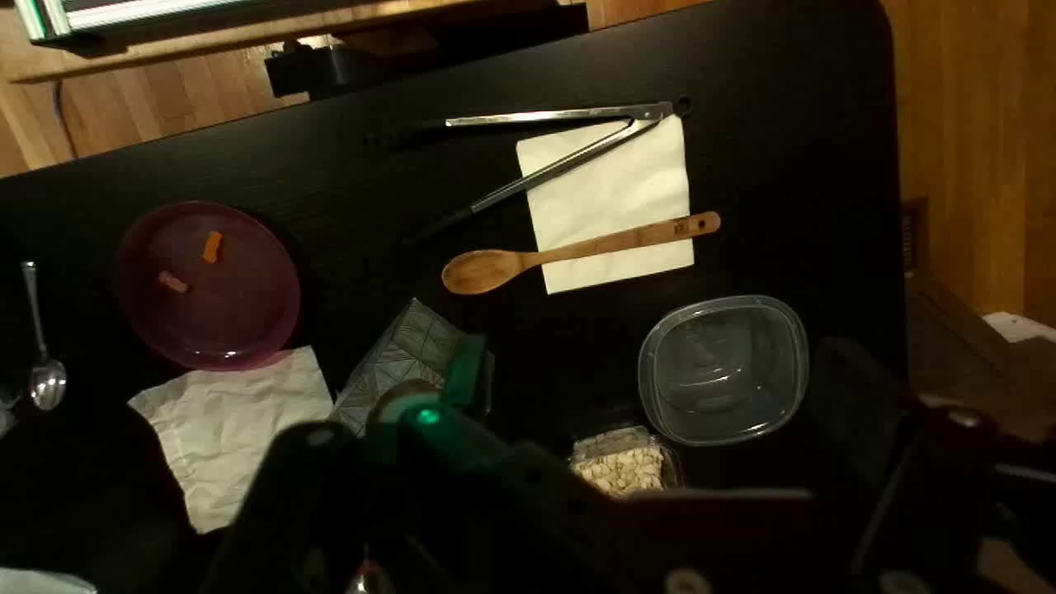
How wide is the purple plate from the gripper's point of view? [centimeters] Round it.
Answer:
19
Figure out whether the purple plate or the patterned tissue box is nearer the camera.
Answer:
patterned tissue box
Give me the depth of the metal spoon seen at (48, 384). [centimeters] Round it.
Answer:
66
